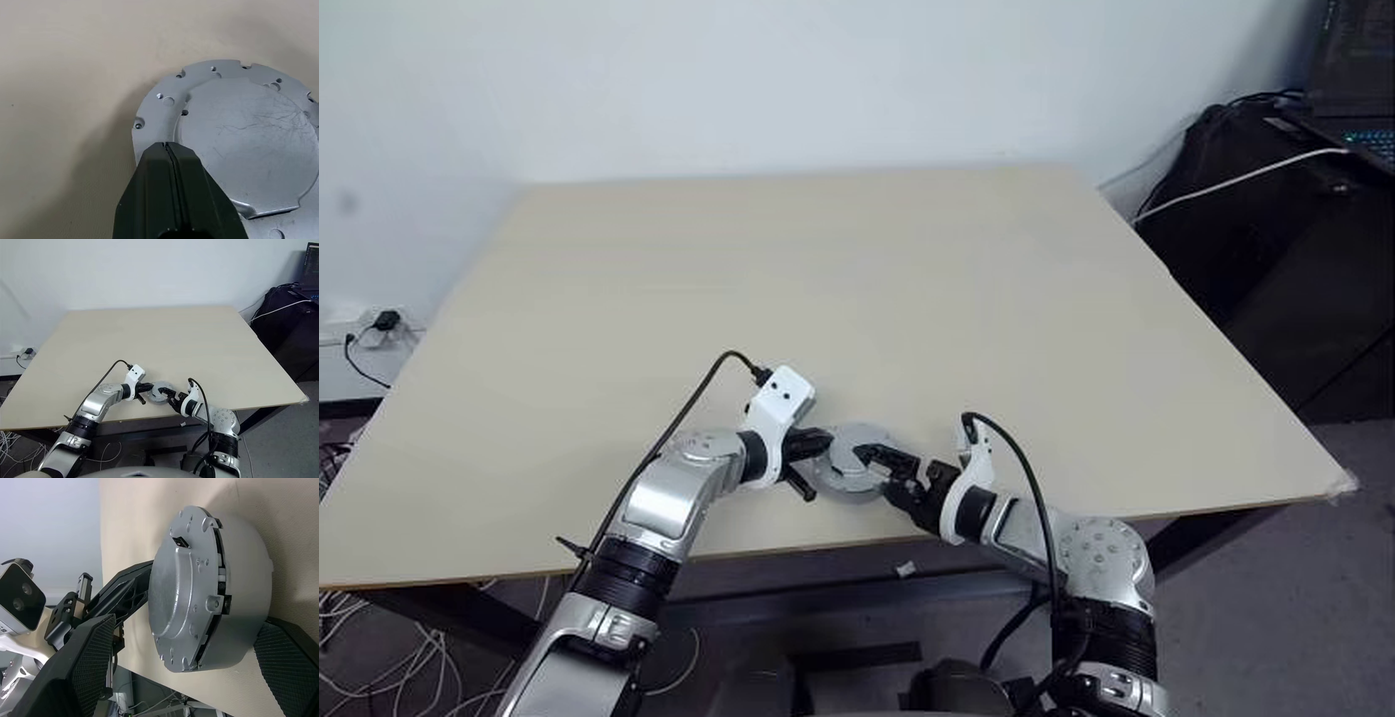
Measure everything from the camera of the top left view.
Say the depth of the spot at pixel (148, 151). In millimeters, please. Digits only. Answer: 86
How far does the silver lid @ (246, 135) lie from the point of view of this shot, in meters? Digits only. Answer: 0.108
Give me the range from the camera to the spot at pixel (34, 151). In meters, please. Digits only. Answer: 0.122
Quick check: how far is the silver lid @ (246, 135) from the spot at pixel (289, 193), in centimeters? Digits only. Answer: 2.7
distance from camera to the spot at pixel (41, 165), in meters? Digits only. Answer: 0.120
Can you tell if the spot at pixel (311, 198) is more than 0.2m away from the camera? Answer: no
